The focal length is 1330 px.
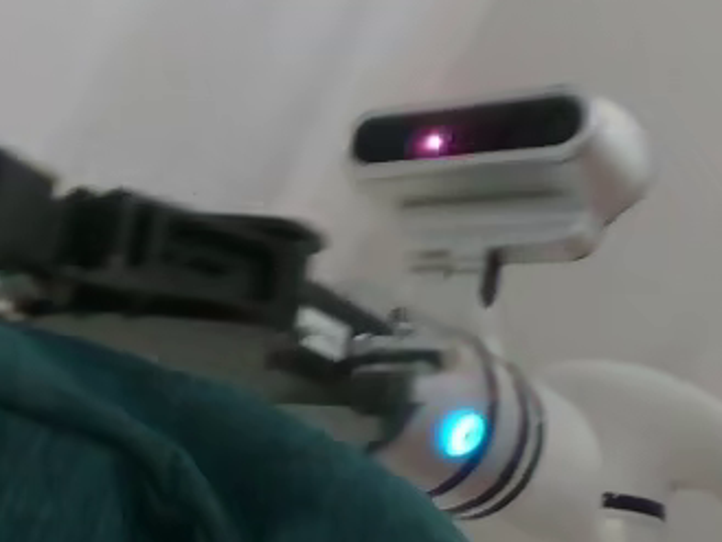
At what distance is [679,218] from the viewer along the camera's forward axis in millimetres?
1828

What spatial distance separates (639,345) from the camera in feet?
5.992

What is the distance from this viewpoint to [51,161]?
835 millimetres

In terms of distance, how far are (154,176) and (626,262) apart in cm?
96.7

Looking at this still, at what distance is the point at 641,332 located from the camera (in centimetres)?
182.6

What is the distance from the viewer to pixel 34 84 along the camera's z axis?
30.36 inches

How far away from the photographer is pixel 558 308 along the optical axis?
1.830 m

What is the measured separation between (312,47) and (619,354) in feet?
2.588

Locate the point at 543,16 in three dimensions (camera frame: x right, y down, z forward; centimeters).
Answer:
(24.2, -34.2, 183.8)

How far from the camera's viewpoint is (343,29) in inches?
50.23

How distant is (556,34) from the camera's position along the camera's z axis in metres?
1.837

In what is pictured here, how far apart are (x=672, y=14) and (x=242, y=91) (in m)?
0.912

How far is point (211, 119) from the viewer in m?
1.064

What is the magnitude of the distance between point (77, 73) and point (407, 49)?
76.7 centimetres

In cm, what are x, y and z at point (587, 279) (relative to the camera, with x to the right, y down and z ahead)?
(30.2, 1.2, 183.0)

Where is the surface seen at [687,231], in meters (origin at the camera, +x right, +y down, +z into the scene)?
(0.431, -0.052, 1.828)

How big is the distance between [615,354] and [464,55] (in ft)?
1.478
